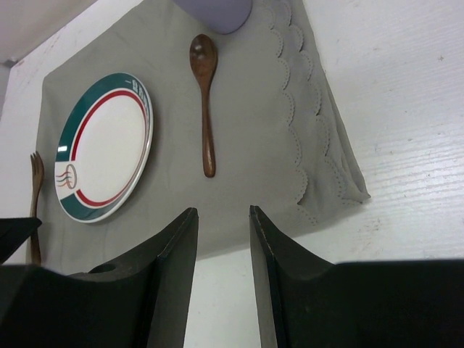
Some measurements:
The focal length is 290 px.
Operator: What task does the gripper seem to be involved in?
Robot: It seems to be setting or clearing a place at a table.
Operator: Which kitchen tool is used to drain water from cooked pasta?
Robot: A colander
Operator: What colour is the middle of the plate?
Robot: White
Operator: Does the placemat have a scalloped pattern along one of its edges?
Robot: Yes, a scalloped pattern runs along one edge of it.
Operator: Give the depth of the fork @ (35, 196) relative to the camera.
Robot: around 17.6 inches
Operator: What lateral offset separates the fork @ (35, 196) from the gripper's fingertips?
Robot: left 12.1 inches
